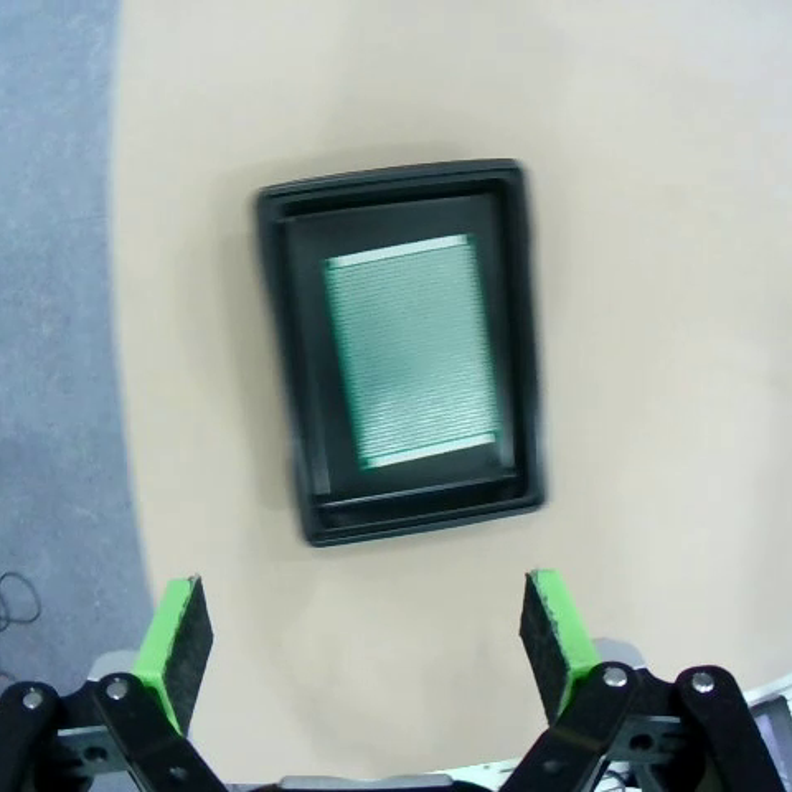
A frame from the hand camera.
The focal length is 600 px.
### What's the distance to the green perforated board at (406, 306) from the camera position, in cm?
32.0cm.

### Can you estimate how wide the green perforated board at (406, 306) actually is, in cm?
8.4cm.

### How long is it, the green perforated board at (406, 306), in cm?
11.9cm.

